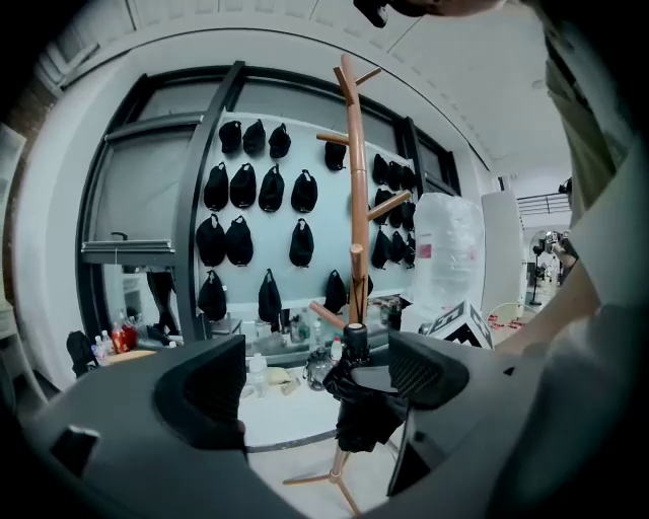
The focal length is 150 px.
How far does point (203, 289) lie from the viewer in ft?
2.159

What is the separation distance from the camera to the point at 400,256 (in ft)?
3.624

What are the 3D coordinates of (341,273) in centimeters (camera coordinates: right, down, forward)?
(12.1, 8.6, 98.5)

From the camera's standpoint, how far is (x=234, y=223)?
2.292 feet

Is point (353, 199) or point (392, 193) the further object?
point (392, 193)

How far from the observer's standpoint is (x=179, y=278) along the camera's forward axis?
56.9 centimetres

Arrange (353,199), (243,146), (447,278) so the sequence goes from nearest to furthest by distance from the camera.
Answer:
(353,199) < (447,278) < (243,146)

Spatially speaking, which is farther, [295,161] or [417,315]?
[295,161]

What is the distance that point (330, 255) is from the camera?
95.6 centimetres

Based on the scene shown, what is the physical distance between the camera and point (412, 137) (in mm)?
1138

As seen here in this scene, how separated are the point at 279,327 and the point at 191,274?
28.24 inches

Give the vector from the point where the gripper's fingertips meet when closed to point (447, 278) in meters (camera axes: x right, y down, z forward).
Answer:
(0.460, 0.015, 0.368)

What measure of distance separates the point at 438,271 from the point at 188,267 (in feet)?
3.559

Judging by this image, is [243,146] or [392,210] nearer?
[243,146]

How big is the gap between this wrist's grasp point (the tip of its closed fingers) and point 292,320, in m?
1.107

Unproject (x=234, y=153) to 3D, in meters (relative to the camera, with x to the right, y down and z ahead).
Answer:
(-0.515, -0.627, 0.720)

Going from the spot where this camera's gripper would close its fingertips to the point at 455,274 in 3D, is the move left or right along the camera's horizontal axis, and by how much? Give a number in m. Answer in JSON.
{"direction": "right", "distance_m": 0.481}

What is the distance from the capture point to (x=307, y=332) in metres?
1.060

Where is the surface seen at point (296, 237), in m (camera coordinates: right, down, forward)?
(-0.141, -0.121, 0.820)

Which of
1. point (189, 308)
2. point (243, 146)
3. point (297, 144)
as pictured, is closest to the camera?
point (189, 308)

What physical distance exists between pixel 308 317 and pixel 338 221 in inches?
27.72

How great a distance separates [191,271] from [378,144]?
174.4 cm

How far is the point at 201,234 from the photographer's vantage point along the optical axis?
2.029 feet

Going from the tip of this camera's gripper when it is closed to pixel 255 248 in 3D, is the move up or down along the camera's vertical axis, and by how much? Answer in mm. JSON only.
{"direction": "up", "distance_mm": 114}

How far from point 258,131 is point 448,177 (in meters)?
2.260

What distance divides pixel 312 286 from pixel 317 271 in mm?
98

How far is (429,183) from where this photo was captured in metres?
1.231
